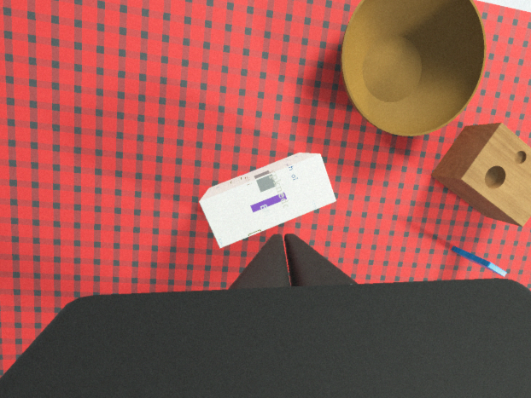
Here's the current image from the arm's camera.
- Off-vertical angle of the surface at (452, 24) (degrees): 42
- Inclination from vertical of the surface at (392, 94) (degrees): 90
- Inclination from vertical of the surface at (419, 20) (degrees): 55
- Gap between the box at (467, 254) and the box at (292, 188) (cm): 24.2
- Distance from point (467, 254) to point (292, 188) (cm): 29.7
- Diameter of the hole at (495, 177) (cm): 2.9
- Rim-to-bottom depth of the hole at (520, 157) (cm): 0.4
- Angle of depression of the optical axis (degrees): 78
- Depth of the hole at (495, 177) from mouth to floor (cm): 1.0
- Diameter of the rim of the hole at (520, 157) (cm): 1.7
